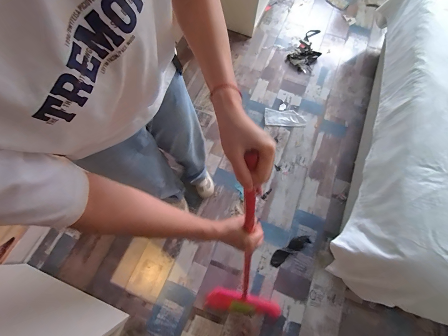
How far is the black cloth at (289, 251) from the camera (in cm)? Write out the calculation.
Endpoints: (270, 264), (309, 236)
True size ~ 25.5 cm
Size in the image = sqrt((309 - 270)**2 + (264 - 236)**2) = 48 px
Focal length ~ 220 px
Distance = focal length * true size / size in the image = 220 * 25.5 / 48 = 116.9 cm
